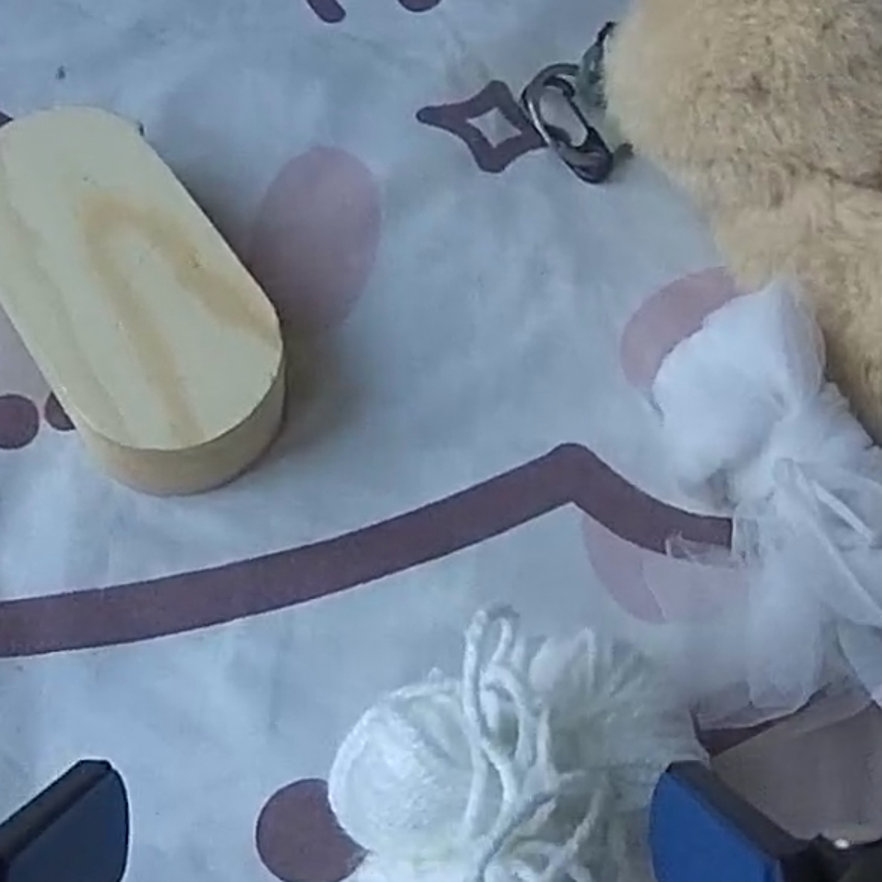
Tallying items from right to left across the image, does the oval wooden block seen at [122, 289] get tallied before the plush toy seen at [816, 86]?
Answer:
no
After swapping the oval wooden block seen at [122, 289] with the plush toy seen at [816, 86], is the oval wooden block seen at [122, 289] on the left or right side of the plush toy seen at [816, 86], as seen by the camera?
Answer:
right
